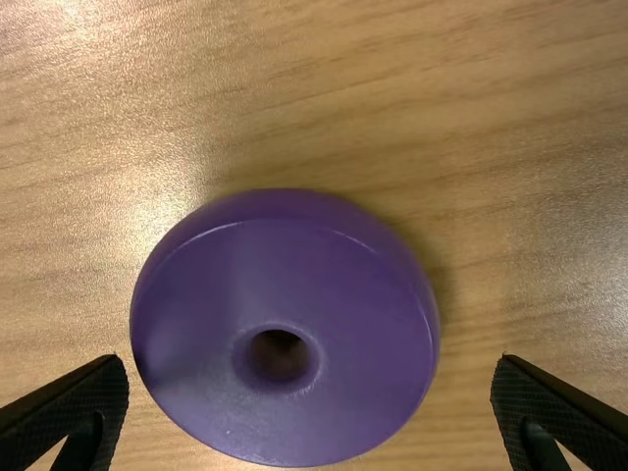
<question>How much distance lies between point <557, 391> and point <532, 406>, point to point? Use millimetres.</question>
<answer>9 millimetres.</answer>
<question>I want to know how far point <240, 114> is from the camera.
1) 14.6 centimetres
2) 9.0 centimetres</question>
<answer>2</answer>
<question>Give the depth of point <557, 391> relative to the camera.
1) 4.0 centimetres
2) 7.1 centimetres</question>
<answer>2</answer>
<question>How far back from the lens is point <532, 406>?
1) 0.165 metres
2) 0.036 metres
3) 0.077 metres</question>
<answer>3</answer>
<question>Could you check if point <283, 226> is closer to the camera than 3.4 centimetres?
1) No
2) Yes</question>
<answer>1</answer>
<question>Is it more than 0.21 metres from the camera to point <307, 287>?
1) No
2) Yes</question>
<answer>1</answer>
